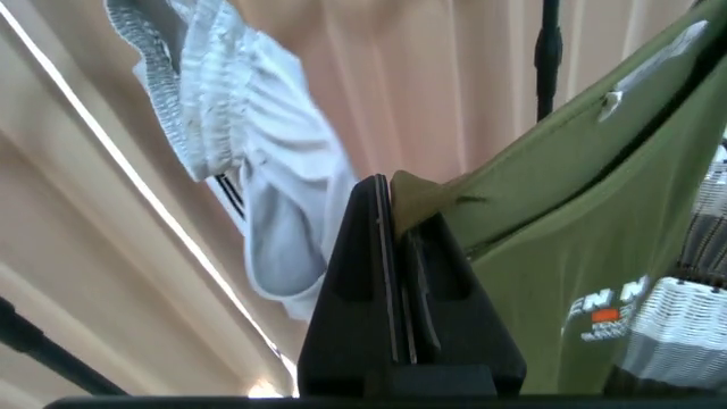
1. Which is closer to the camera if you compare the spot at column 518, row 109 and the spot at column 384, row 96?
spot at column 384, row 96
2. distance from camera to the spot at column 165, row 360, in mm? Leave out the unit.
700
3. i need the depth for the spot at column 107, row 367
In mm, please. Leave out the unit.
631
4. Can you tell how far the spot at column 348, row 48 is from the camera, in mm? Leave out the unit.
541
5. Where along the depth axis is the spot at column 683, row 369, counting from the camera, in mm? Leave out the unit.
655
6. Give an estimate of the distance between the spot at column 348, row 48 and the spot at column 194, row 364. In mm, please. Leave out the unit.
670
